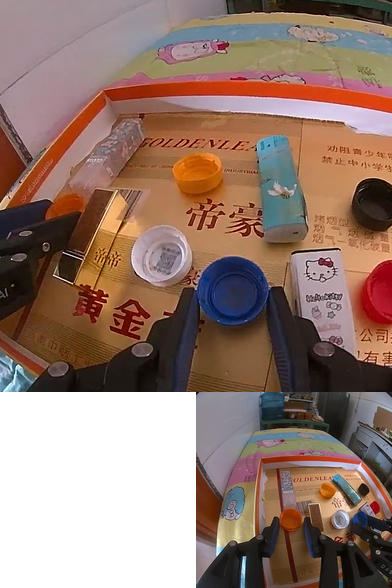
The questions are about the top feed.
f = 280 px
distance from camera to the Hello Kitty box @ (322, 291) (cm) = 10.9
camera range to the blue cap @ (233, 296) (cm) = 11.8
the point at (21, 103) camera depth (cm) = 26.9
distance from camera to the point at (184, 306) (cm) = 10.1
depth separation the point at (198, 349) to the point at (22, 315) (cm) = 2.9
camera-to-point at (39, 370) distance (cm) = 9.7
